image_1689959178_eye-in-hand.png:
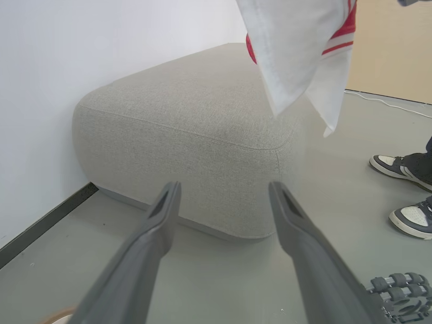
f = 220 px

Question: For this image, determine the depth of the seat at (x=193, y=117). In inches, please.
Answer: Around 17.5 inches

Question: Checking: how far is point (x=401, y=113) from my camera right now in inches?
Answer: Around 54.7 inches

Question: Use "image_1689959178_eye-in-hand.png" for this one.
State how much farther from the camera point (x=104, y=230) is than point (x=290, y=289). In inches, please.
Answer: Around 5.2 inches

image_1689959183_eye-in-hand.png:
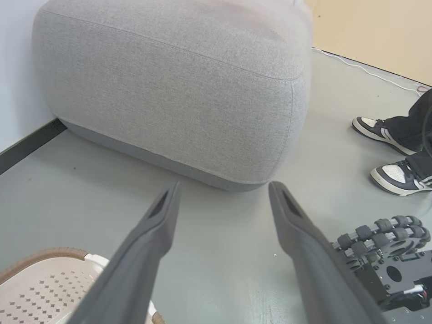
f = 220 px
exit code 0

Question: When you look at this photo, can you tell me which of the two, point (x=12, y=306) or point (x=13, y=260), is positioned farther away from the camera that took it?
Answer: Point (x=13, y=260)

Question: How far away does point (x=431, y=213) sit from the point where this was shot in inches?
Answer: Around 25.3 inches

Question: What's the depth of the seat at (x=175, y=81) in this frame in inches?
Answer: Around 14.4 inches

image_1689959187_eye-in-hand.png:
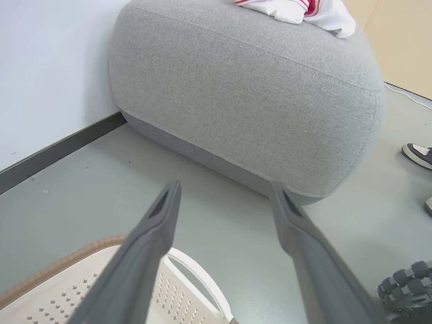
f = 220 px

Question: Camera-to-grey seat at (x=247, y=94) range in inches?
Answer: Around 14.6 inches

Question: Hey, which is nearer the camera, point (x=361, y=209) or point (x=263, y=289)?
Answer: Point (x=263, y=289)

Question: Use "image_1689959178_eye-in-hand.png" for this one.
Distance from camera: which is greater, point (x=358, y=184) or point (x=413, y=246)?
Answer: Point (x=358, y=184)

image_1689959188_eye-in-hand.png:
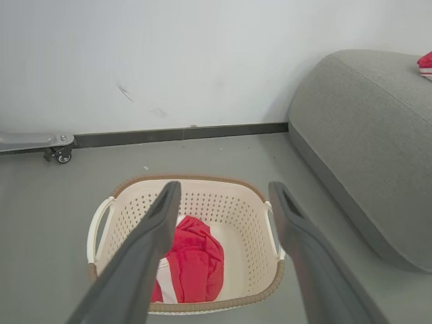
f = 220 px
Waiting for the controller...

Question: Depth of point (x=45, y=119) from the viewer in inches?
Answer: Around 22.9 inches

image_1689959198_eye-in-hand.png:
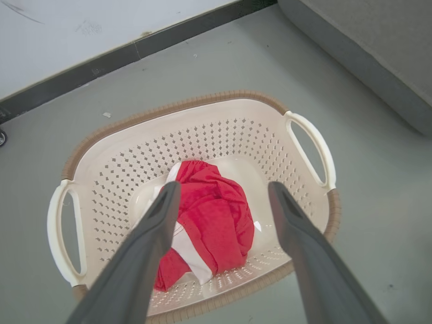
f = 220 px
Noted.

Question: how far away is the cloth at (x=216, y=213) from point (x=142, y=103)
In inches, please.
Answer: Around 11.9 inches

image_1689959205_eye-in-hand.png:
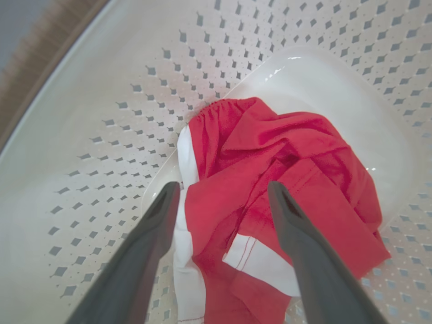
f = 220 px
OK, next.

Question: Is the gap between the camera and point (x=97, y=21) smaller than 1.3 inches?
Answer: No

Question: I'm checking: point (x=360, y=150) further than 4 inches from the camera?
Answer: Yes

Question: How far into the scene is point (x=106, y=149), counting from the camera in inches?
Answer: Around 5.7 inches

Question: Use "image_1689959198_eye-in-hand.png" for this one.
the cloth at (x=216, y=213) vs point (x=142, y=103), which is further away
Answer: Point (x=142, y=103)

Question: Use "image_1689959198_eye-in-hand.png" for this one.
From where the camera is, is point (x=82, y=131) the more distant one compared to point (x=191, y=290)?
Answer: Yes

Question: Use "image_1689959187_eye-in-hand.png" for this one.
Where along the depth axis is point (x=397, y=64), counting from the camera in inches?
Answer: Around 57.5 inches

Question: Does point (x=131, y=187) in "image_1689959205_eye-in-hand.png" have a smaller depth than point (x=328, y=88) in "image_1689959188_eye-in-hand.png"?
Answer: Yes

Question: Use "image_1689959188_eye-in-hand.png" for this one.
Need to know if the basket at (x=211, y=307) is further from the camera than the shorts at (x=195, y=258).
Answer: No

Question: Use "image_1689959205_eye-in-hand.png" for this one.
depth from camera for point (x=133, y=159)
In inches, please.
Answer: Around 6.9 inches

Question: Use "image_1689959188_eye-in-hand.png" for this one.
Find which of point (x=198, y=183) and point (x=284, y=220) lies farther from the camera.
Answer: Point (x=198, y=183)

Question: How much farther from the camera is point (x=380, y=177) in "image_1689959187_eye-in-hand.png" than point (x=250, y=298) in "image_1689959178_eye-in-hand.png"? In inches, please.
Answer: 8.6 inches

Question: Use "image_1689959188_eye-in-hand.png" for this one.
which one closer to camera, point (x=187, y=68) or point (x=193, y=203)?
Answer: Point (x=193, y=203)

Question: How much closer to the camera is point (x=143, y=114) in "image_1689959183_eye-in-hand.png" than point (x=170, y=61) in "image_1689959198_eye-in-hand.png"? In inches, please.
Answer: 4.7 inches

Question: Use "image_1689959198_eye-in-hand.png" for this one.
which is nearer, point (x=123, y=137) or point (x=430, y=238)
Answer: Point (x=123, y=137)

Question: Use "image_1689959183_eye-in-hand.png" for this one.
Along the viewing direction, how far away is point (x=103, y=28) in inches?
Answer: Around 14.6 inches

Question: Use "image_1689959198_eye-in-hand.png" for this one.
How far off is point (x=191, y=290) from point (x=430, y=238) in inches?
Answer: Around 16.5 inches

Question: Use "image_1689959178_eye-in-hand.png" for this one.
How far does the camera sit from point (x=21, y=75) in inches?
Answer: Around 18.7 inches

